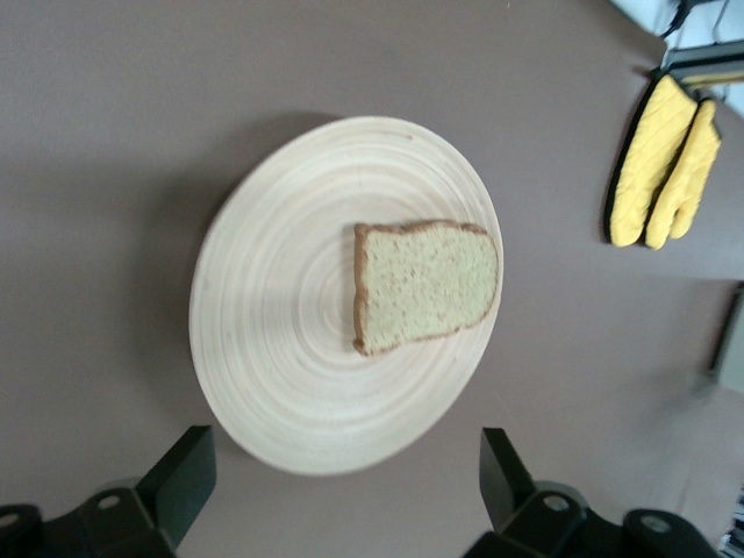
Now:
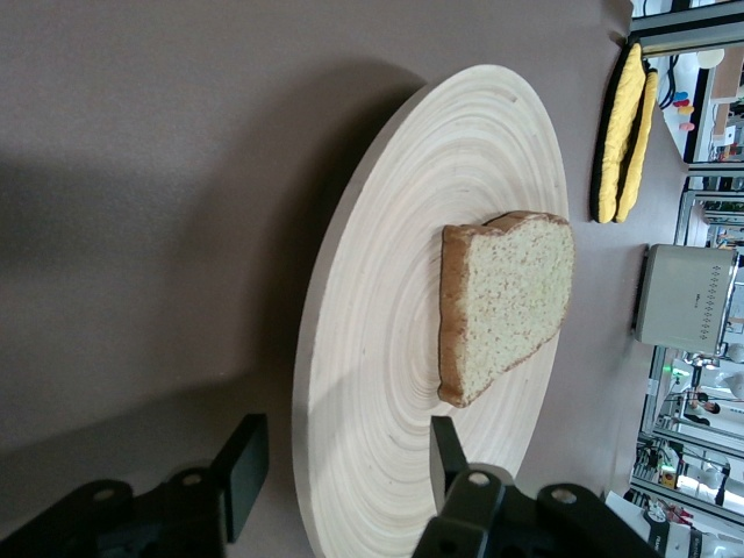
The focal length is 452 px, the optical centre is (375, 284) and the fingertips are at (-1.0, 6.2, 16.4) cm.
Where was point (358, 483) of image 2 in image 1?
[257, 378]
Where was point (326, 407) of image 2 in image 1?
[220, 314]
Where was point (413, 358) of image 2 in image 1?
[325, 311]
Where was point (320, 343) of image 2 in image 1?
[207, 272]
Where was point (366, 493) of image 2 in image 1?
[266, 388]
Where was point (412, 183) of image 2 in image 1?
[308, 191]
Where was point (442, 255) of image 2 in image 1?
[355, 243]
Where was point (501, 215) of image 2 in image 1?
[423, 221]
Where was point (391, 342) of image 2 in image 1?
[300, 294]
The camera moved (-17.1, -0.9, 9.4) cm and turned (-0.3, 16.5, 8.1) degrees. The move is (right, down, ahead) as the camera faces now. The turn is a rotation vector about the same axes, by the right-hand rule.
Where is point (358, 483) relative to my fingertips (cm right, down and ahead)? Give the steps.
Same point in image 1: (257, 378)
Lens distortion: small
Without the rotation = (257, 378) rotated by (0.3, -16.5, -8.1) degrees = (120, 415)
Disparity in x = 120 - 358 = -238 px
Pixels from centre = 120 - 375 = -255 px
Depth = (focal length * move right - pixels from centre * move ahead) / disparity = (452 * (-17.1) - (-255) * 9.4) / (-238) = (-7729.2 - (-2397)) / (-238) = -5332.2 / (-238) = 22.4 cm
Right of the camera = (x - centre x) * depth / focal length = (358 - 375) * 22.4 / 452 = -0.8 cm
Down from the camera = (y - centre y) * depth / focal length = (483 - 284) * 22.4 / 452 = 9.9 cm
Offset = (right, down, depth) - fingertips = (-0.8, 9.9, 22.4) - (-1.0, 6.2, 16.4) = (0.2, 3.7, 6.0) cm
Between the fingers? no
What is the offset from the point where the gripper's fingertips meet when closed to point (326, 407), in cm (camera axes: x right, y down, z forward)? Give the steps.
Same point in image 1: (220, 314)
Lens distortion: small
Without the rotation = (220, 314) rotated by (0.3, -16.5, -8.1) degrees = (61, 351)
Disparity in x = 61 - 326 = -265 px
Pixels from centre = 61 - 375 = -314 px
Depth = (focal length * move right - pixels from centre * move ahead) / disparity = (452 * (-17.1) - (-314) * 9.4) / (-265) = (-7729.2 - (-2951.6)) / (-265) = -4777.6 / (-265) = 18.0 cm
Right of the camera = (x - centre x) * depth / focal length = (326 - 375) * 18.0 / 452 = -2.0 cm
Down from the camera = (y - centre y) * depth / focal length = (407 - 284) * 18.0 / 452 = 4.9 cm
Offset = (right, down, depth) - fingertips = (-2.0, 4.9, 18.0) - (-1.0, 6.2, 16.4) = (-1.0, -1.3, 1.6) cm
Between the fingers? no
